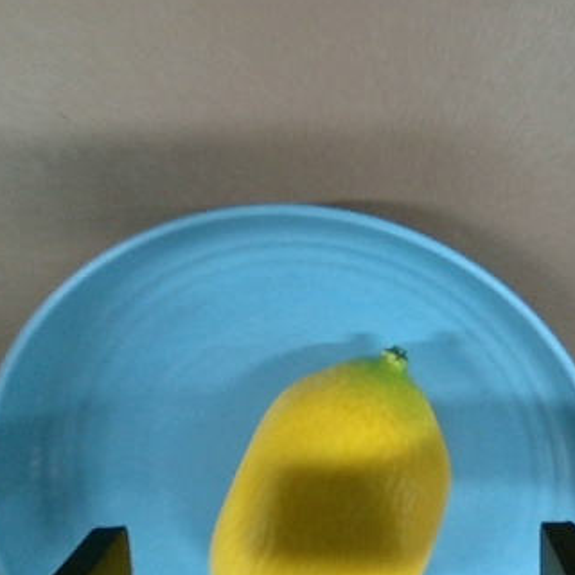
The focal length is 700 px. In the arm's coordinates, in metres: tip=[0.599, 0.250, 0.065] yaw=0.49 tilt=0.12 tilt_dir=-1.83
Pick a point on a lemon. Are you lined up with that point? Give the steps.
Lemon: at (329, 523)
Going straight down, the gripper lands at: (344, 505)
Offset right in the image ≈ -0.003 m
Offset up in the image ≈ -0.004 m
Image right, in the arm's axes = (cos(yaw), sin(yaw)) = (cos(0.49), sin(0.49)) = (0.882, 0.471)
Image up, in the arm's axes = (-sin(yaw), cos(yaw)) = (-0.471, 0.882)
Move = offset right * image right + offset up * image up = -0.003 * (0.882, 0.471) + (-0.004) * (-0.471, 0.882) = (-0.001, -0.005) m
Goal = tip + move = (0.599, 0.250) + (-0.001, -0.005) = (0.598, 0.245) m
Distance to move = sqrt((-0.001)^2 + (-0.005)^2) = 0.005 m
Lined up (within 0.02 m)? 0.005 < 0.02, so yes
